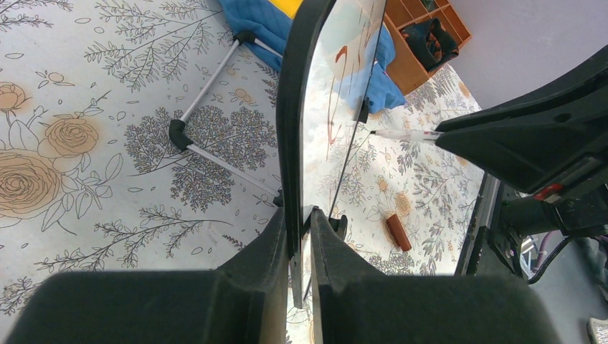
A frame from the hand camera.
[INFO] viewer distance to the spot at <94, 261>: 18 centimetres
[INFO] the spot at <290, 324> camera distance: 24 centimetres
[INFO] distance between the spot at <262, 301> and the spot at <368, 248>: 28 centimetres
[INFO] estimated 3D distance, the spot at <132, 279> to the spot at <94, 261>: 19 centimetres
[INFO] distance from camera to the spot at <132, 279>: 3 centimetres
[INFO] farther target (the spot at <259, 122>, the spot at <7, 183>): The spot at <259, 122>
